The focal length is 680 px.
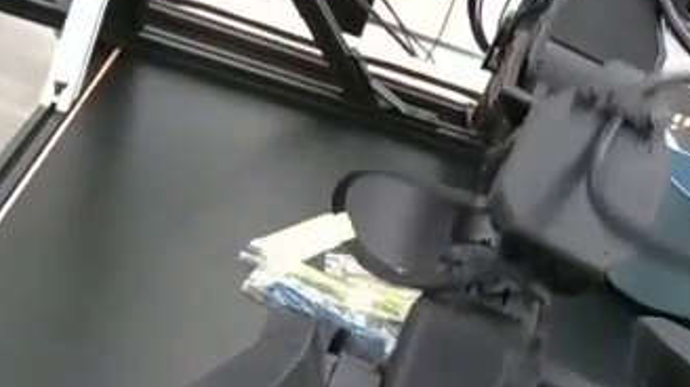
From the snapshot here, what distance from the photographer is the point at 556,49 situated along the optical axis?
12.37 inches

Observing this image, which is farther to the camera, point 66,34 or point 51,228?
point 66,34

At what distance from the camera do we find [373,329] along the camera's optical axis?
447mm

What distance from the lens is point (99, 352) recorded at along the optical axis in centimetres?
38.3

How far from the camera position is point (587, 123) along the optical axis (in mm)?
248

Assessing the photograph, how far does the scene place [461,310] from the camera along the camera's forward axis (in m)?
0.266

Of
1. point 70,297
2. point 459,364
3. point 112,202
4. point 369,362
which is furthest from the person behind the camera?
point 112,202

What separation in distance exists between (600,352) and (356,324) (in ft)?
0.659

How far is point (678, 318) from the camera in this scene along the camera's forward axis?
56.4 cm

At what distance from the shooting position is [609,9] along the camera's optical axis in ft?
1.041

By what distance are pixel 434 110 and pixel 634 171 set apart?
1.481 feet

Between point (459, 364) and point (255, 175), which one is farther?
point (255, 175)

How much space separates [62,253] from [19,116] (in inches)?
59.93

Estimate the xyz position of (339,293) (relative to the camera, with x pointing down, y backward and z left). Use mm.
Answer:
(68, -464, 2)

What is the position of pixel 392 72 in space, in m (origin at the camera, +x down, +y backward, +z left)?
(-0.127, -0.732, -0.052)

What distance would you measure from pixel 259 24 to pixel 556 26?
440 millimetres

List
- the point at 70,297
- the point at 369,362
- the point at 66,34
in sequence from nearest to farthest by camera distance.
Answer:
the point at 369,362 < the point at 70,297 < the point at 66,34

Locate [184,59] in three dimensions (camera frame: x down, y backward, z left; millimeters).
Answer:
(-118, -635, 141)

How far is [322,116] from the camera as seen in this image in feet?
2.125

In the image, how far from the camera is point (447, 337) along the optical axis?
0.831 feet

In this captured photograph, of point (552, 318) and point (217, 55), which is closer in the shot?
point (552, 318)

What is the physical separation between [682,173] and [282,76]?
0.405 meters

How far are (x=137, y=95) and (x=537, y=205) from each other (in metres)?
0.419
